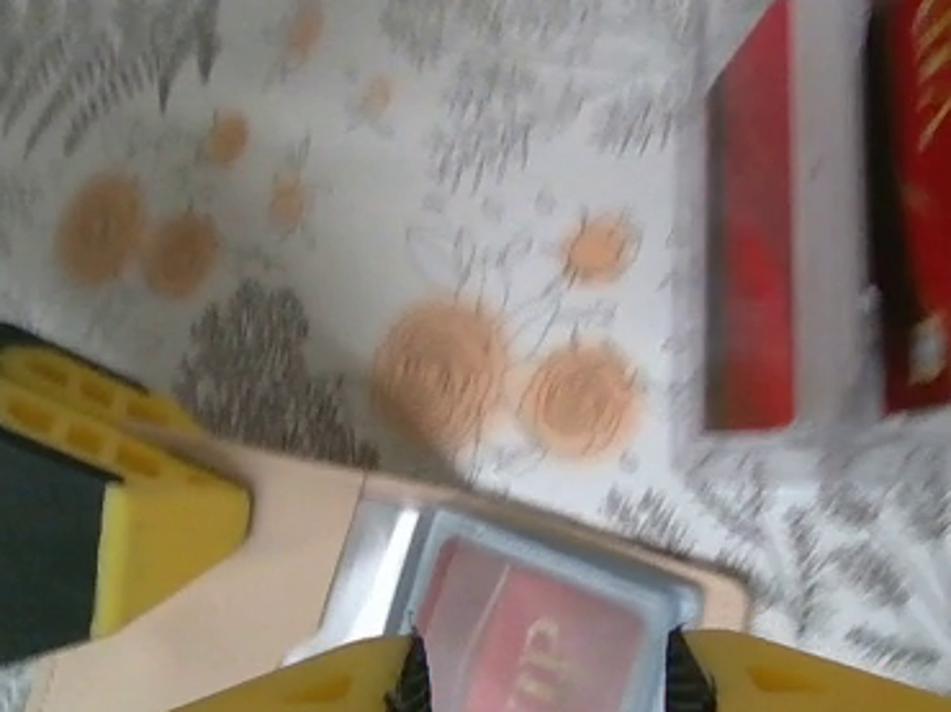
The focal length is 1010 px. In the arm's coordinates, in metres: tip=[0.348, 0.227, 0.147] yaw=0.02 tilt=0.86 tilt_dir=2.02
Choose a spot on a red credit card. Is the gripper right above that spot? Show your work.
Red credit card: pixel (533, 656)
Spot straight below the gripper: (824, 643)
Offset right in the image: about -0.064 m
Offset up in the image: about -0.002 m
Image right, in the arm's axes = (cos(yaw), sin(yaw)) = (cos(0.02), sin(0.02)) = (1.000, 0.020)
Image up, in the arm's axes = (-sin(yaw), cos(yaw)) = (-0.020, 1.000)
Move = offset right * image right + offset up * image up = -0.064 * (1.000, 0.020) + (-0.002) * (-0.020, 1.000) = (-0.064, -0.003) m
New position = tip + move = (0.348, 0.227) + (-0.064, -0.003) = (0.284, 0.224) m
Length of the move = sqrt((-0.064)^2 + (-0.003)^2) = 0.064 m
Lined up (within 0.02 m)? 0.064 >= 0.02, so no
